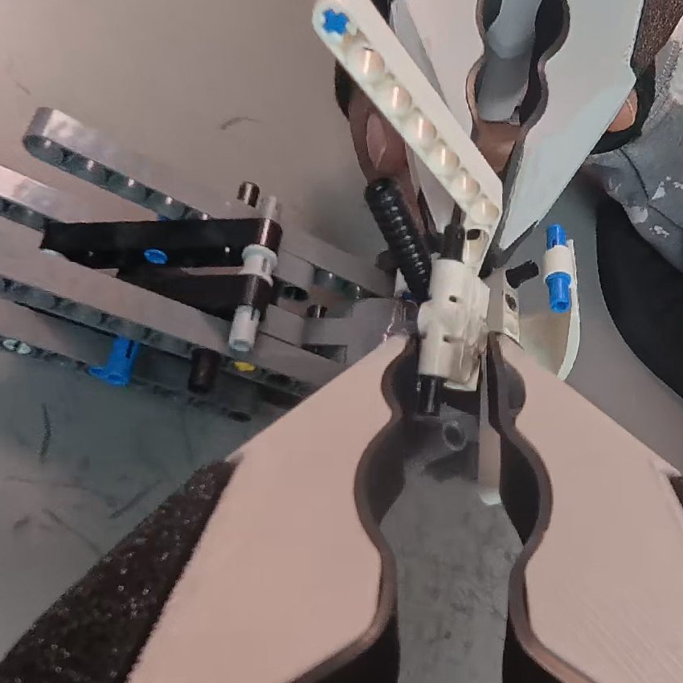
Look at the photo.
Operator: Give me the range from the camera to the small white sub-assembly at [453, 305]. Say it as you would aloud.
Robot: one hundred thirty-two millimetres
Operator: Give me the range from the camera to the surface at [647, 550]. Say it as you would aloud.
Robot: seventy-four millimetres
Operator: Give me the range from the camera to the long white beam at [407, 113]. Say it as you would aloud.
Robot: one hundred twenty-four millimetres
Operator: Give me the range from the camera to the surface at [370, 390]. Say it as you would aloud.
Robot: one hundred thirteen millimetres
Operator: Give me the range from the camera to the surface at [6, 51]. Say it as you would aloud.
Robot: one hundred ninety-six millimetres
Operator: Give me the range from the camera to the surface at [525, 247]. Say it as you would aloud.
Robot: three hundred thirty-one millimetres
Operator: Estimate the distance from the camera to the surface at [185, 586]. Say it as you would aloud.
Robot: seventy-eight millimetres
